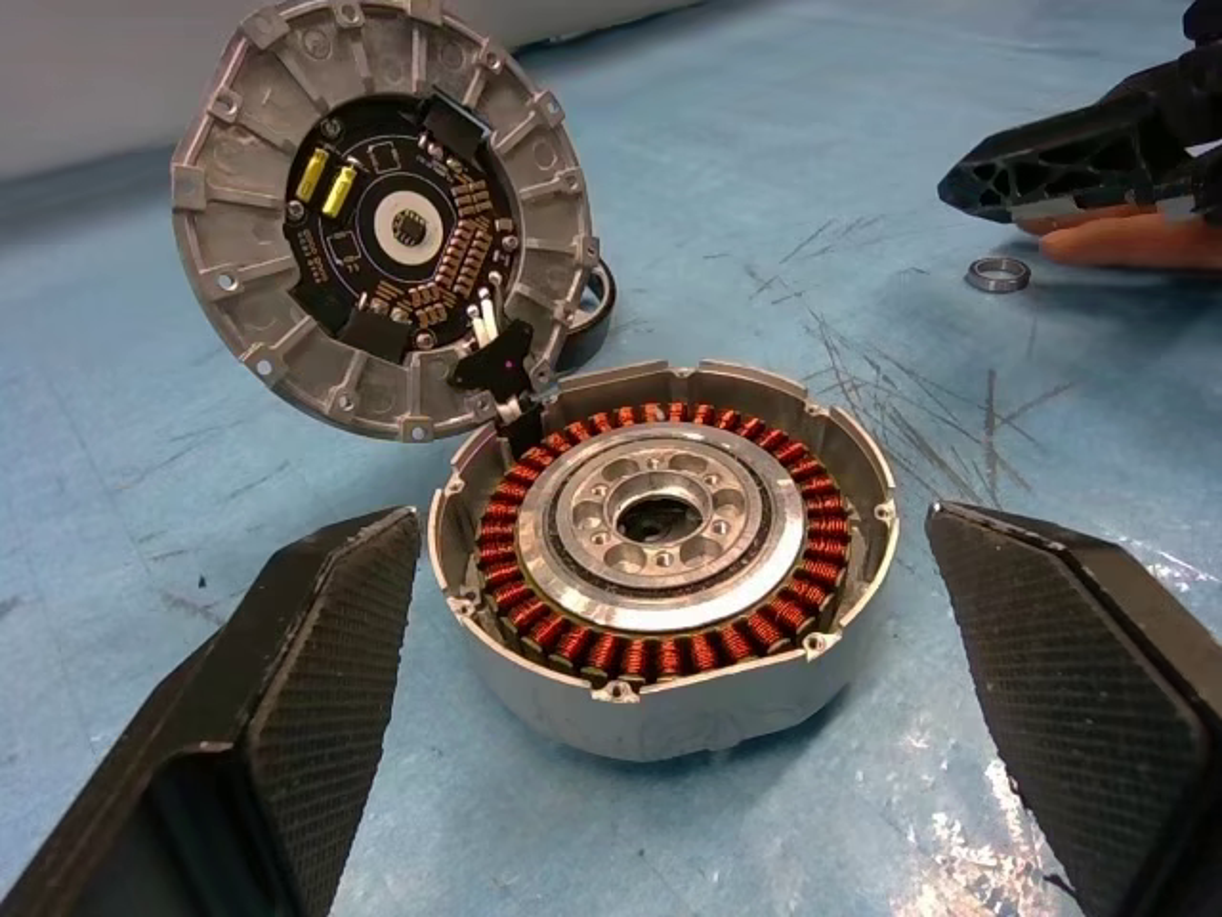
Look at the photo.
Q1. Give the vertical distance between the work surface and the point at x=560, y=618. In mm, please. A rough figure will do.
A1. 25 millimeters

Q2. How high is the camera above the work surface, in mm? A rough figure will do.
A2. 142 millimeters

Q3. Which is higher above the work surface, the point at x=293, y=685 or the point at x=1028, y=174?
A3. The point at x=293, y=685

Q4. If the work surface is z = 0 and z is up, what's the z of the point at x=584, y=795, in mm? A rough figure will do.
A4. 0 millimeters

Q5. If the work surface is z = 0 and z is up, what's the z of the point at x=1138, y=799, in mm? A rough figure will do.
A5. 73 millimeters

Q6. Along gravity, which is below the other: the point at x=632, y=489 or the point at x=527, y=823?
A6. The point at x=527, y=823

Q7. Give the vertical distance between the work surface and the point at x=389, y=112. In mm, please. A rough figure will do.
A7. 96 millimeters

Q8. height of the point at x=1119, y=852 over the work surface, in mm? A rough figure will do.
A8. 67 millimeters

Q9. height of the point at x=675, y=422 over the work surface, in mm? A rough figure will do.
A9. 28 millimeters

